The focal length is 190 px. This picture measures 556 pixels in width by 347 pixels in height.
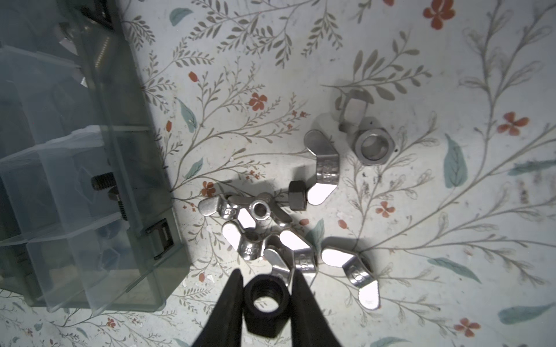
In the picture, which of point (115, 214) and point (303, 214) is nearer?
point (303, 214)

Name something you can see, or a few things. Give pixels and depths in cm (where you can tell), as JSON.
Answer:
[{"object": "black hex nut", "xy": [265, 301]}, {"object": "silver hex nut", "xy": [372, 147], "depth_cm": 13.5}]

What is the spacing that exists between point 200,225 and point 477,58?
9.58 inches

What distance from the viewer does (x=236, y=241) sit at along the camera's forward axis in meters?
0.172

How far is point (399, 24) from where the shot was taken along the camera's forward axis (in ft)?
0.418

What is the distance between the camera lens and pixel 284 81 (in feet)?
0.502

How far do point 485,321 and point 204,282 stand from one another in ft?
0.781

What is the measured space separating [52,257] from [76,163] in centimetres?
10.8

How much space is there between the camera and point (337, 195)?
156mm

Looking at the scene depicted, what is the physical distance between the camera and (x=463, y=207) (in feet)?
0.442

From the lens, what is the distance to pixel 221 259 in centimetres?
19.9

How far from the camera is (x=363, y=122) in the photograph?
0.468ft

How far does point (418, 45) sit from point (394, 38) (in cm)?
1.5

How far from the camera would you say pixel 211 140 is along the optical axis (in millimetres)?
179

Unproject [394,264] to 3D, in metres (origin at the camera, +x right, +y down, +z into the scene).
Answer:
(0.100, 0.070, 0.154)

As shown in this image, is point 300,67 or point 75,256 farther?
point 75,256

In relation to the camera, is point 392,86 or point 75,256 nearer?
point 392,86

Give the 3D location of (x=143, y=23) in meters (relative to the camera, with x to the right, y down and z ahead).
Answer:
(-0.114, -0.125, 0.178)
